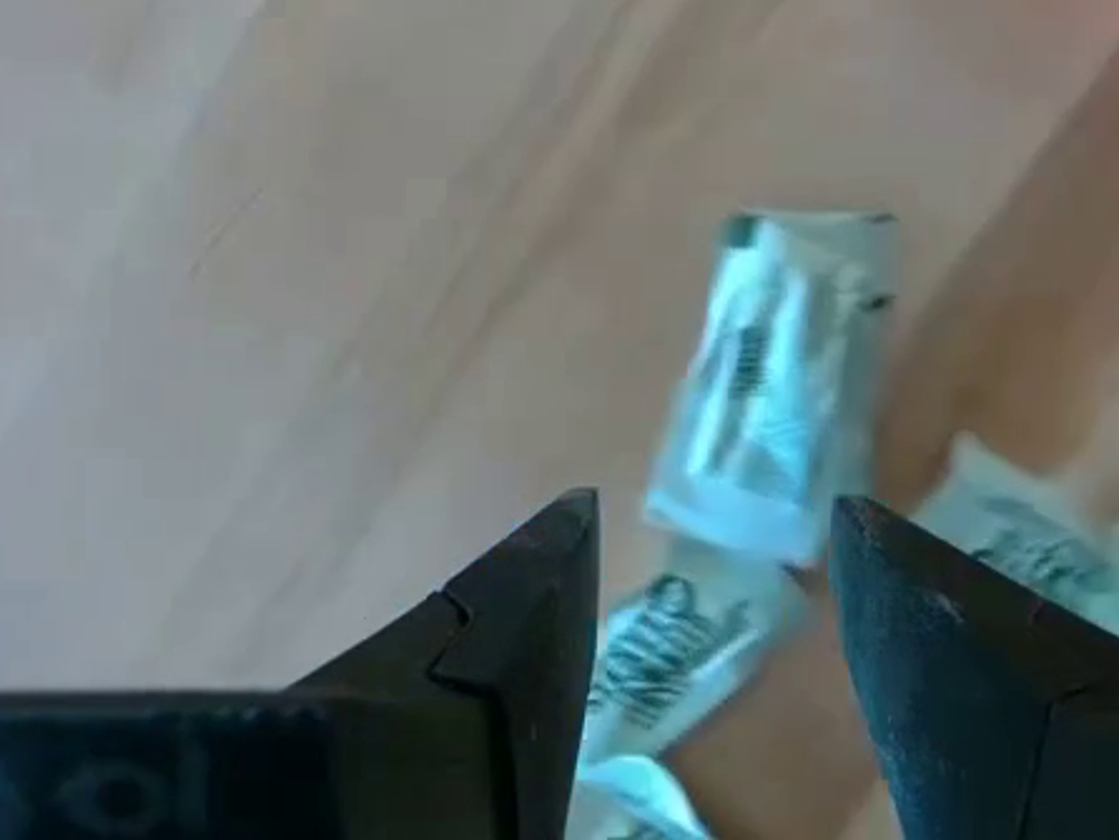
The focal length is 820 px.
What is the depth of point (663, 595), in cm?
16.4
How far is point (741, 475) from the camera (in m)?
0.15
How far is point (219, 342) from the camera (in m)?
0.16
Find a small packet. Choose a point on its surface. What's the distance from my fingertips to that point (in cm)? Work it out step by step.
Where the fingertips would meet: pixel (728, 539), depth ≈ 11.0 cm
Small packet: pixel (766, 440), depth ≈ 15.3 cm
Ahead = object depth − fingertip depth = 15.3 − 11.0 = 4.3 cm
Right of the fingertips ≈ 1.1 cm
Down from the fingertips ≈ -1.1 cm
Distance = √(ahead² + right² + down²) = √(4.3² + 1.1² + (-1.1)²) = 4.6 cm
